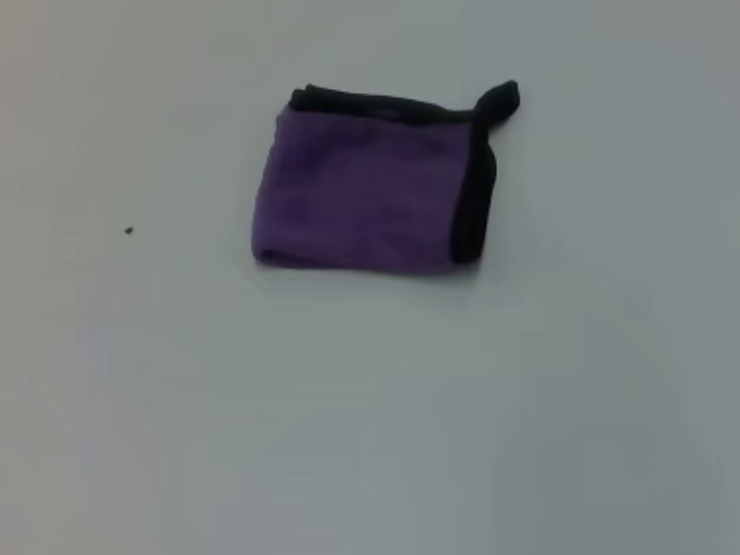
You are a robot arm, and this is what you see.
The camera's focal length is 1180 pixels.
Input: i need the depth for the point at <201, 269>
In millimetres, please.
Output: Approximately 579 mm.
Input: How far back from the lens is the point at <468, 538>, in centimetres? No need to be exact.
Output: Approximately 49 cm.
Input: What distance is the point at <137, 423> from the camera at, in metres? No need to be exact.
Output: Approximately 0.53 m.
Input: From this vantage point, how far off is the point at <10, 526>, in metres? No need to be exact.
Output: Approximately 0.51 m.
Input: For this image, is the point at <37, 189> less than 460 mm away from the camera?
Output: No.
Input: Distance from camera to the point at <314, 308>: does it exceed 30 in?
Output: No.
